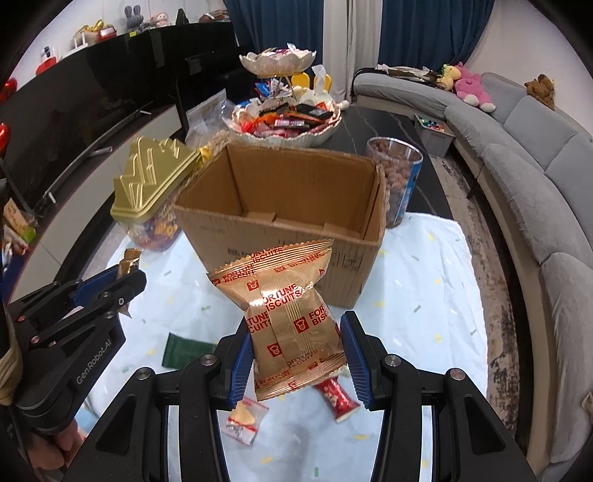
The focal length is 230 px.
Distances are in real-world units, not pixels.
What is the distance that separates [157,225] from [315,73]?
2.359 ft

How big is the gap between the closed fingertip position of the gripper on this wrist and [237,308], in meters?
0.21

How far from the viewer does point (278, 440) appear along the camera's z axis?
207 mm

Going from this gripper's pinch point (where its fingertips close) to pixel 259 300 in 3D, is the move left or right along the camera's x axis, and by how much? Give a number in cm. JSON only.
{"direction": "left", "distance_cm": 1.9}

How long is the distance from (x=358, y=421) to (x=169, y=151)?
1.736 ft

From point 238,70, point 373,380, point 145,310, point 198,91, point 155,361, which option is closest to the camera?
point 373,380

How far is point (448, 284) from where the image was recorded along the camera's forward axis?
321 millimetres

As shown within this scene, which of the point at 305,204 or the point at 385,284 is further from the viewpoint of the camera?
the point at 305,204

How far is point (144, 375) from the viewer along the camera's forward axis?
5.9 centimetres

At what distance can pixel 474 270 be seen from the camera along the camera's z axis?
31.01 inches

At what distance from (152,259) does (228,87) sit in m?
1.84

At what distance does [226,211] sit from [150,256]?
184 millimetres

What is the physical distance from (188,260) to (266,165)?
0.21 meters

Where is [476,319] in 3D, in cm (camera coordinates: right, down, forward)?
(28.8, 10.4, 28.0)

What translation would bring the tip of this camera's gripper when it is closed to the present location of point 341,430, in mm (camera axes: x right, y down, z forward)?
(49, 174, 83)

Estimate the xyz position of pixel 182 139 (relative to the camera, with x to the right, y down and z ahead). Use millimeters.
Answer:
(-918, -905, 1453)

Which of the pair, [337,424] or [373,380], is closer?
[373,380]

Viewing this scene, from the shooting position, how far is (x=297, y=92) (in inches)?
28.24

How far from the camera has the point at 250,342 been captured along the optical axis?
9.9 centimetres

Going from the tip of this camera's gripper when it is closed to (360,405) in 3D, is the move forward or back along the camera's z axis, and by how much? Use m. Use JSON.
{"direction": "forward", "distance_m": 0.098}

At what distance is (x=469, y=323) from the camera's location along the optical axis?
0.911 ft

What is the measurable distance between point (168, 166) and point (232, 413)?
0.41 meters

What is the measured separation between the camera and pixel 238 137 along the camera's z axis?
1.450 feet

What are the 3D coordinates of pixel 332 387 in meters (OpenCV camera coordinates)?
(0.038, 0.155, 0.234)

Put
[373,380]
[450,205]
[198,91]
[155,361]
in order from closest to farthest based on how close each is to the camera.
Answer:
1. [373,380]
2. [155,361]
3. [450,205]
4. [198,91]

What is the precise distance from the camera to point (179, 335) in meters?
0.29

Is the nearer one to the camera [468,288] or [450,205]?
[468,288]
